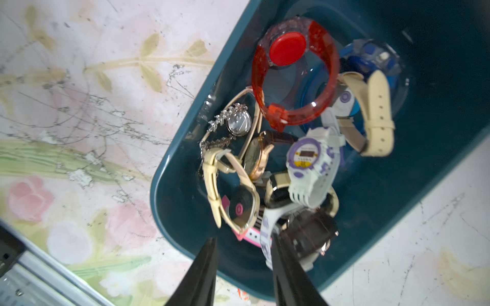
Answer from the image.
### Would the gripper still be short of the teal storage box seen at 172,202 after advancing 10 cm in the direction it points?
nope

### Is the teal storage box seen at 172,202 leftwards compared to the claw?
yep

